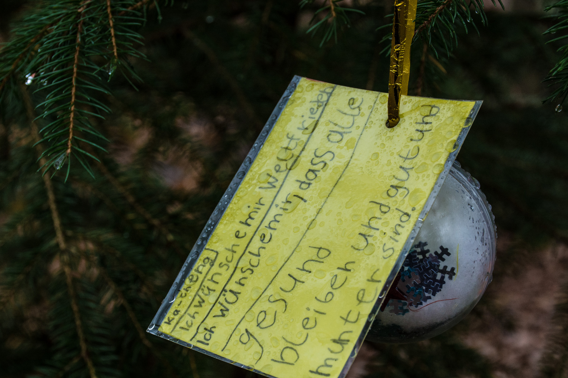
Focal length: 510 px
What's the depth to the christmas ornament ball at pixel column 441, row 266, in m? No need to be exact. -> 0.26 m
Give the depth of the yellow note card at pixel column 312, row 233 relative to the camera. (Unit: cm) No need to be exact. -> 25 cm
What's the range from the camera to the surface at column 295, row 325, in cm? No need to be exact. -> 24 cm
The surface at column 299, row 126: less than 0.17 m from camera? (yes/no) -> no
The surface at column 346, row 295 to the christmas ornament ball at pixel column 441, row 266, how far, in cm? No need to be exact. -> 6 cm
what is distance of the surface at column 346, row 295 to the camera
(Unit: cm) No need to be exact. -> 24 cm
